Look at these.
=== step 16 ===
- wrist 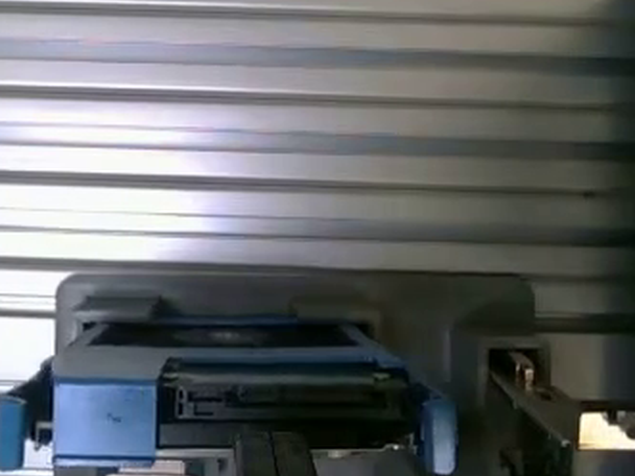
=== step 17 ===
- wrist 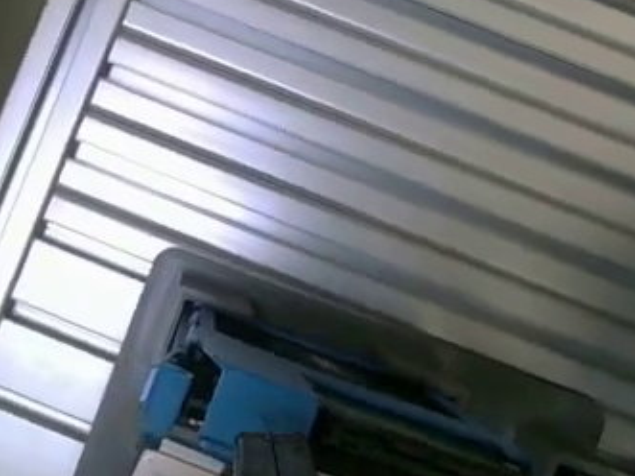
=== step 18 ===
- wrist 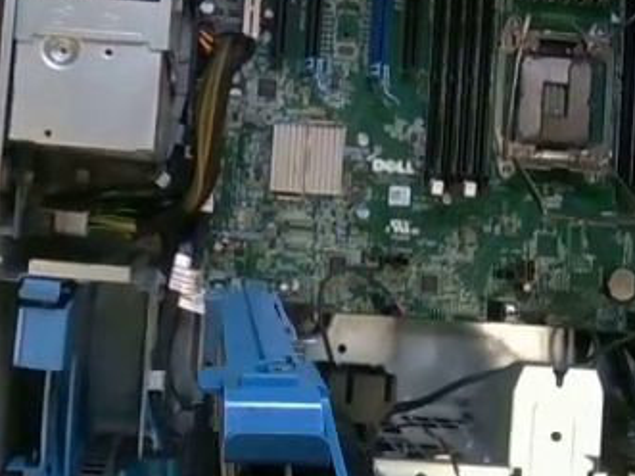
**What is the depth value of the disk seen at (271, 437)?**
11.5 cm

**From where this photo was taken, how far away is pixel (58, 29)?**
30.5 cm

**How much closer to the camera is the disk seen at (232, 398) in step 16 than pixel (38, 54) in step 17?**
13.6 cm

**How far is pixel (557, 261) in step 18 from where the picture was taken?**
50.8 cm

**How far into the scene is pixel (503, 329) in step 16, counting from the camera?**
35.4 cm

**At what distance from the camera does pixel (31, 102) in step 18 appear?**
30.6 cm

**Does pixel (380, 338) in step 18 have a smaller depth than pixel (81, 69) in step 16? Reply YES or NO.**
NO

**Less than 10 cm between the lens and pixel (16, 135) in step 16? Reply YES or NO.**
NO

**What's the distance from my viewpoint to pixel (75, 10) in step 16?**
33.3 cm

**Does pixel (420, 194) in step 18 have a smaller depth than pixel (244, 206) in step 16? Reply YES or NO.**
NO

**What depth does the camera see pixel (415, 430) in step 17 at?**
21.6 cm

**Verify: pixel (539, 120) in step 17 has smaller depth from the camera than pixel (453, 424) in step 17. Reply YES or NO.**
NO

